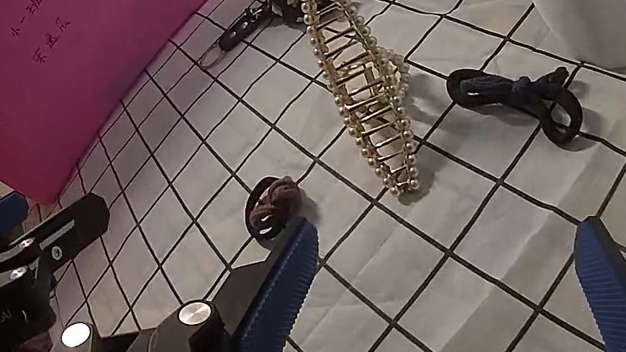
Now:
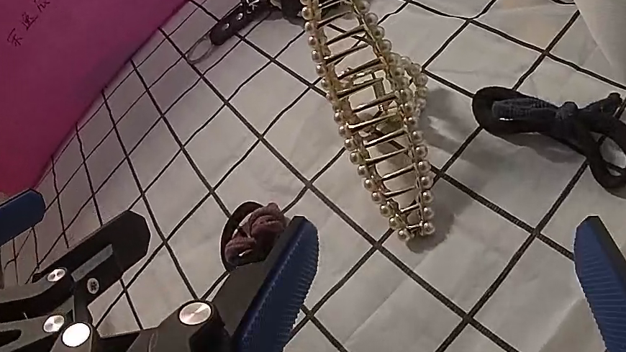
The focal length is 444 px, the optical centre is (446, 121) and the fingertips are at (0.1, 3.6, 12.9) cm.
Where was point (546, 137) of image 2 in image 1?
[506, 107]
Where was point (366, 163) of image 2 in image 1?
[362, 136]
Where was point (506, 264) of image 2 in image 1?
[477, 208]
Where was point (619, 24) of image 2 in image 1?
[559, 11]
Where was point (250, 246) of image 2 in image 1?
[270, 211]
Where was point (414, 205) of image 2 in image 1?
[402, 166]
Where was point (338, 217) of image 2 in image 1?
[342, 183]
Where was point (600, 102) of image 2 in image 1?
[548, 75]
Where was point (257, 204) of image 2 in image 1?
[274, 178]
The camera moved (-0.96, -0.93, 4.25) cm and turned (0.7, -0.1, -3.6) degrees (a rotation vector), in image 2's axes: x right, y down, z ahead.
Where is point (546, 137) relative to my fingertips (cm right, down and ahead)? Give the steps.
Match in image 1: (506, 107)
Lens distortion: small
Without the rotation = (506, 107) rotated by (-0.7, 0.1, 3.6) degrees = (507, 116)
Parallax in x = 507 − 546 = -39 px
Pixels from centre = 507 − 446 = 61 px
Depth = (focal length × move right − pixels from centre × move ahead) / parallax = (444 × (-0.96) − 61 × 4.25) / (-39) = (-426.24 − 259.25) / (-39) = -685.49 / (-39) = 17.6 cm
Right of the camera = (x − centre x) × depth / focal length = (546 − 446) × 17.6 / 444 = 4.0 cm
Down from the camera = (y − centre y) × depth / focal length = (137 − 121) × 17.6 / 444 = 0.6 cm
Offset = (right, down, depth) − fingertips = (4.0, 0.6, 17.6) − (0.1, 3.6, 12.9) = (3.9, -3.0, 4.7) cm
Between the fingers? no
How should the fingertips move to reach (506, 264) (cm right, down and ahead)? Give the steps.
Match in image 1: (477, 208)
Lens distortion: too large to triangulate
Estimated depth ≈ 15.1 cm
Right of the camera ≈ 2.1 cm
Down from the camera ≈ 5.1 cm
Offset = (right, down, depth) − fingertips = (2.1, 5.1, 15.1) − (0.1, 3.6, 12.9) = (2.0, 1.5, 2.2) cm
Between the fingers? no
